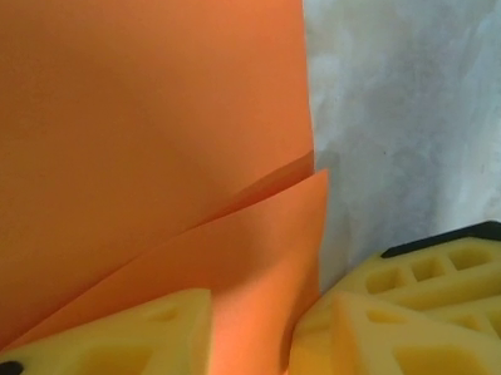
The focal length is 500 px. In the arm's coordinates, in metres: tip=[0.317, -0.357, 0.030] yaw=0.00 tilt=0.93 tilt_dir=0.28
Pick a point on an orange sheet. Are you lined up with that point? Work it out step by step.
Orange sheet: pixel (91, 78)
Spot straight below the gripper: (219, 289)
Offset right in the picture: about -0.024 m
Offset up in the picture: about 0.046 m
Picture right, in the arm's axes = (cos(yaw), sin(yaw)) = (cos(0.00), sin(0.00)) = (1.000, 0.000)
Picture up, in the arm's axes = (-sin(yaw), cos(yaw)) = (0.000, 1.000)
Move = offset right * picture right + offset up * picture up = -0.024 * (1.000, 0.000) + 0.046 * (0.000, 1.000) = (-0.024, 0.046) m
New position = tip + move = (0.317, -0.357) + (-0.024, 0.046) = (0.293, -0.311) m
Distance to move = sqrt((-0.024)^2 + 0.046^2) = 0.052 m
Lined up (within 0.02 m)? 0.052 >= 0.02, so no
